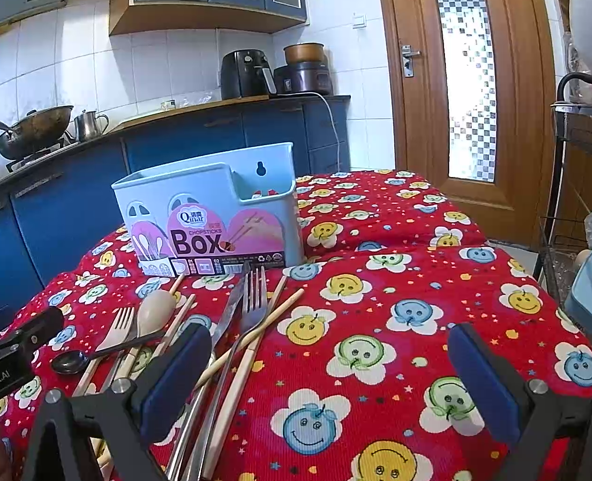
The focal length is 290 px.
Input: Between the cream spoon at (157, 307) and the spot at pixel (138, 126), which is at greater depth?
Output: The spot at pixel (138, 126).
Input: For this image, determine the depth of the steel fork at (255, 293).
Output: About 8.2 inches.
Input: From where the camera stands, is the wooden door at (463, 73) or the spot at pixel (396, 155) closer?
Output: The wooden door at (463, 73).
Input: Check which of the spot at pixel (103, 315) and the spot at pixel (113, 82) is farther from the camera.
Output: The spot at pixel (113, 82).
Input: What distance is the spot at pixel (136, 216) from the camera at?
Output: About 10.3 inches.
